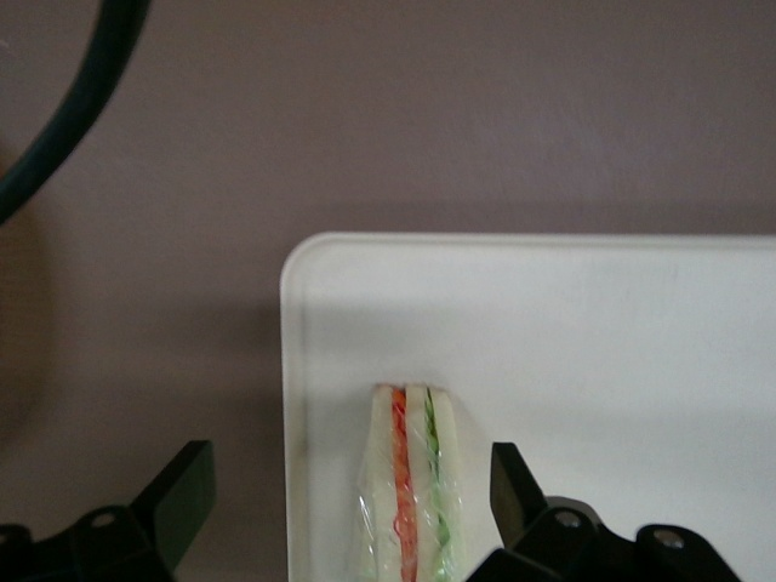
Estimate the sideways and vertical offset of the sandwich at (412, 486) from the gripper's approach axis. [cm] Move 2.4 centimetres right and 6.5 centimetres down.
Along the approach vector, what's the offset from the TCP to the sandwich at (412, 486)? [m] Close to 0.081 metres.
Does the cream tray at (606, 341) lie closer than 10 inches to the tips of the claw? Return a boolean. True
